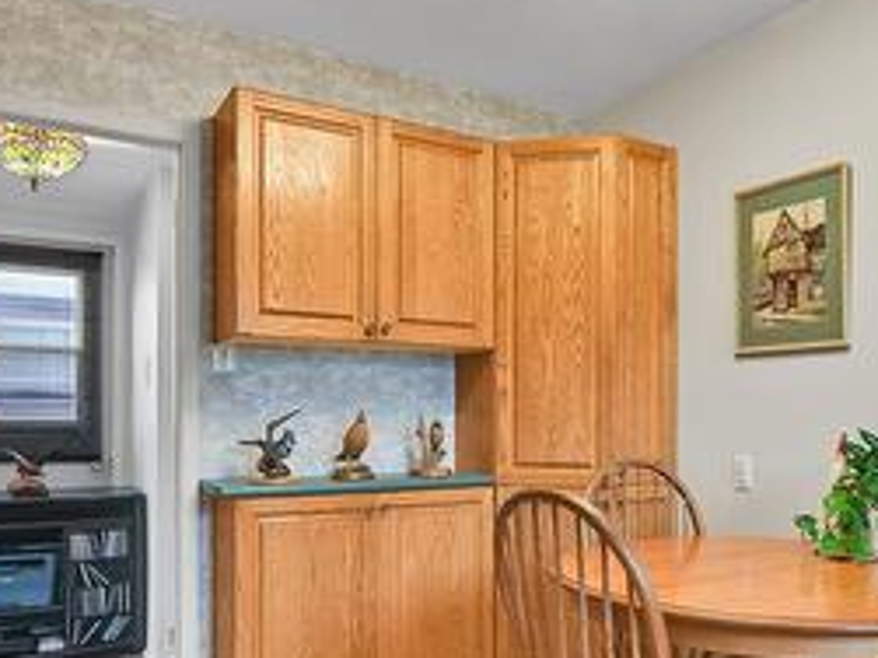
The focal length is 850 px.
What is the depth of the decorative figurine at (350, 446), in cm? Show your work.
Opposite edges: (357, 410), (359, 480)
Real size ≈ 25.8 cm
Size in the image = √((359 − 357)² + (480 − 410)²) = 70 px
Distance from the camera = focal length × real size ÷ size in the image = 850 × 25.8 ÷ 70 = 313.3 cm
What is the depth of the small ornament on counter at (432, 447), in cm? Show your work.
Opposite edges: (432, 417), (432, 478)
Real size ≈ 24.4 cm
Size in the image = 478 − 417 = 61 px
Distance from the camera = focal length × real size ÷ size in the image = 850 × 24.4 ÷ 61 = 340.0 cm
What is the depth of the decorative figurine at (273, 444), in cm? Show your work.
Opposite edges: (287, 410), (287, 479)
Real size ≈ 25.1 cm
Size in the image = 479 − 410 = 69 px
Distance from the camera = focal length × real size ÷ size in the image = 850 × 25.1 ÷ 69 = 309.2 cm
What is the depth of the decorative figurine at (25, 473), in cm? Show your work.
Opposite edges: (16, 450), (16, 498)
Real size ≈ 25.5 cm
Size in the image = 498 − 450 = 48 px
Distance from the camera = focal length × real size ÷ size in the image = 850 × 25.5 ÷ 48 = 451.6 cm
